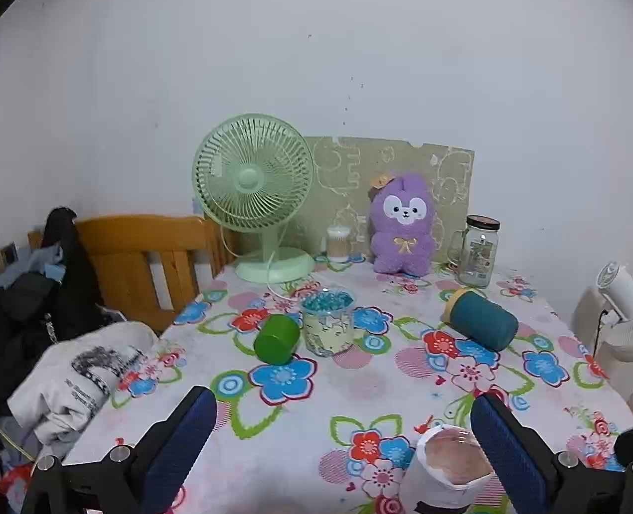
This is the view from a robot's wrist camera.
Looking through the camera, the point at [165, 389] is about 33 cm away.
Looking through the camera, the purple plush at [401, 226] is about 61 cm away.
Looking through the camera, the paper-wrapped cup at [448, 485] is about 14 cm away.
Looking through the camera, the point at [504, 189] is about 64 cm away.
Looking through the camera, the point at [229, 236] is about 73 cm away.
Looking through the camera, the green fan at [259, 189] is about 51 cm away.
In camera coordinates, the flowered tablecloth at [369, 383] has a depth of 34 cm.
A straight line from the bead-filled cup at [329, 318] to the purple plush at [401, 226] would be 33 cm long.
